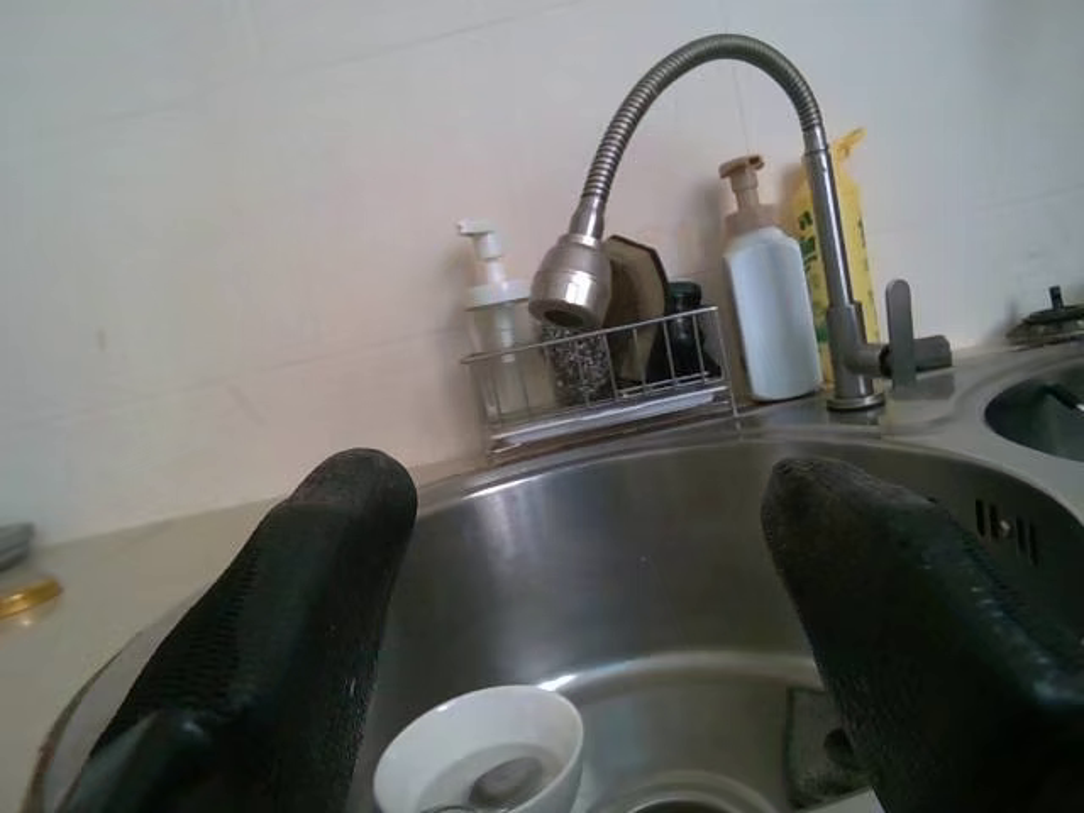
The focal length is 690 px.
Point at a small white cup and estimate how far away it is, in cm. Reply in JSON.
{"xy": [431, 766], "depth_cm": 40.6}
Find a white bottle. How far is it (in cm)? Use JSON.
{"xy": [763, 258], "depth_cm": 52.4}
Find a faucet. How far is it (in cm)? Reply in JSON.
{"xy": [569, 287], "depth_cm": 33.9}
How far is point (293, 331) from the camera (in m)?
0.601
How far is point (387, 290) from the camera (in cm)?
59.4
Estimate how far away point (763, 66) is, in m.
0.439
